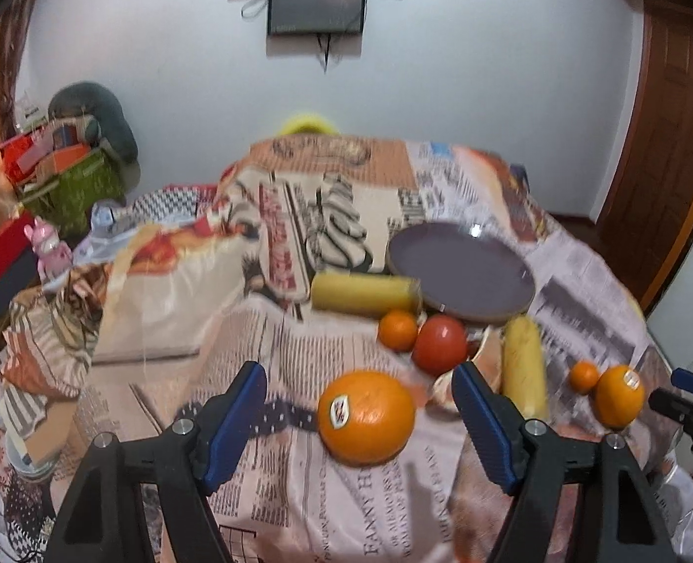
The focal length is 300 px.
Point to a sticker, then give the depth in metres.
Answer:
(340, 411), 0.177 metres

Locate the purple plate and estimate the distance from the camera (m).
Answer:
[458,274], 0.358 m

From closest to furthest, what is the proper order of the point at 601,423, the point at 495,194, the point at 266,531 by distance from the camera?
the point at 266,531 → the point at 601,423 → the point at 495,194

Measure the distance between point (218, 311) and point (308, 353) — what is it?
11.5 centimetres

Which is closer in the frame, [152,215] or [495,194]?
[495,194]

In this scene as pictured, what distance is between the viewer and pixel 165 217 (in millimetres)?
729

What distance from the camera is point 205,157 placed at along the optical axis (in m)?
1.280

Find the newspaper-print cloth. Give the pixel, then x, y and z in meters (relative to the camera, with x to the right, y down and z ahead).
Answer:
[350,500], at (0.001, 0.144, 0.162)

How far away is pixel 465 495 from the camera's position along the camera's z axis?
153 millimetres

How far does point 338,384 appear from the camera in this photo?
194mm

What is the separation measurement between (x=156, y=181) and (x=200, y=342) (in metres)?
1.441

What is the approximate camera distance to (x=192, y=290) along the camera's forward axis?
0.982 ft

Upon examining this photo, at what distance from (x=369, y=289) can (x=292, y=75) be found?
125.1 cm

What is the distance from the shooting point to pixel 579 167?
1.502 m

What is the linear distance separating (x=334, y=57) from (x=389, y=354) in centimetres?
132.0

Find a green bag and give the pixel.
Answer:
(71,190)

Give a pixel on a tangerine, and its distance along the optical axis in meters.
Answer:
(398, 330), 0.265 meters

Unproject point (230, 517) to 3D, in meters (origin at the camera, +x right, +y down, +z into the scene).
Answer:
(-0.080, 0.156, 0.145)

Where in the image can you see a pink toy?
[51,246]

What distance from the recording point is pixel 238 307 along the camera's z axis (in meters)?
0.285

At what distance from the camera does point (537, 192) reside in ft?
5.321

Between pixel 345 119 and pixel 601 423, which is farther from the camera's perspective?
pixel 345 119

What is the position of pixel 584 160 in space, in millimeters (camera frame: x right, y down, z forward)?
(1601, -840, 1467)
